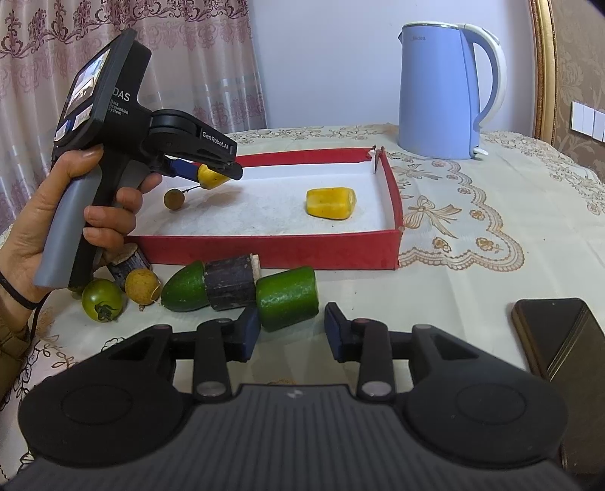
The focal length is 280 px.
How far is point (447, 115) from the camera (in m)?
0.364
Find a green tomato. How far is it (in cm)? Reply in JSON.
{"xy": [102, 300], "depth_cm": 17.2}
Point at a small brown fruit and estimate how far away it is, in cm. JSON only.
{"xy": [175, 199], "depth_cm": 31.9}
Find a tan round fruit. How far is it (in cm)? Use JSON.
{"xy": [142, 286], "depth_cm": 18.8}
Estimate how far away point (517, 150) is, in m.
0.429
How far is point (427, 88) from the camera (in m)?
0.362
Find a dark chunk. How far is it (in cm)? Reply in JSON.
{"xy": [230, 281], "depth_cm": 17.4}
